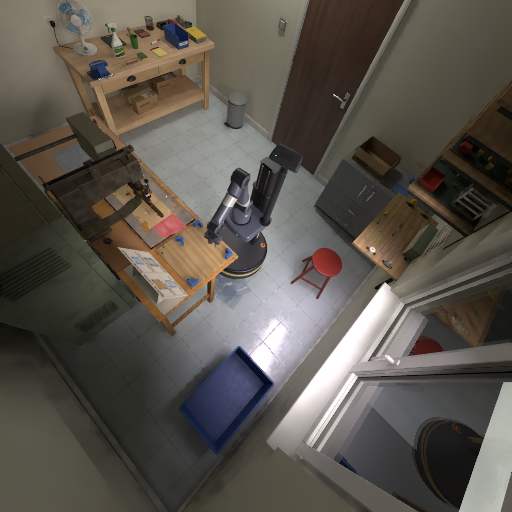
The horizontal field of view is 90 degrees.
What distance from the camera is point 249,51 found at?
2998 millimetres

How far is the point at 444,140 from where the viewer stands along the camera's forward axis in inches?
86.69

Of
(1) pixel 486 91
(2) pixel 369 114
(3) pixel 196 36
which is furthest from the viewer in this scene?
(3) pixel 196 36

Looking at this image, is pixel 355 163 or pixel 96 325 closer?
pixel 96 325

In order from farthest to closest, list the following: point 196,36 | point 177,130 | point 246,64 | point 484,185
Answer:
point 177,130 → point 246,64 → point 196,36 → point 484,185

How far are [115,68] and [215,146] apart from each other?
1.278m

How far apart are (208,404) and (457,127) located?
303.5cm

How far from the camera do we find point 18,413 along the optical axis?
4.121ft

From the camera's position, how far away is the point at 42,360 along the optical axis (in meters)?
1.862

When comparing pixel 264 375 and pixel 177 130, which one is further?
pixel 177 130

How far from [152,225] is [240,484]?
5.433ft

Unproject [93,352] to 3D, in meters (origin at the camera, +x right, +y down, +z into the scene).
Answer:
(-1.340, 0.796, 2.117)

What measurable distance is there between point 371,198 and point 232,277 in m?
1.584

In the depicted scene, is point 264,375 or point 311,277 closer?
point 264,375

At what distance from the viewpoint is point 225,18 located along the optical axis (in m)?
2.960

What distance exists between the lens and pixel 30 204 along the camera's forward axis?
108.7 cm

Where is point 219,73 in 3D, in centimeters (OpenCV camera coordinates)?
(-50.1, -250.6, 352.3)

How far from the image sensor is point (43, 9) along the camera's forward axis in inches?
88.22

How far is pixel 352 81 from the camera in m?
2.429

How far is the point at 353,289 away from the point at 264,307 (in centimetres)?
102.6

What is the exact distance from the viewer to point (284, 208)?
3.128m

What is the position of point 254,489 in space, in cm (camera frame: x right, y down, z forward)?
(-0.7, 105.4, 115.8)

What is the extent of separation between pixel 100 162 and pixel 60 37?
2099 mm
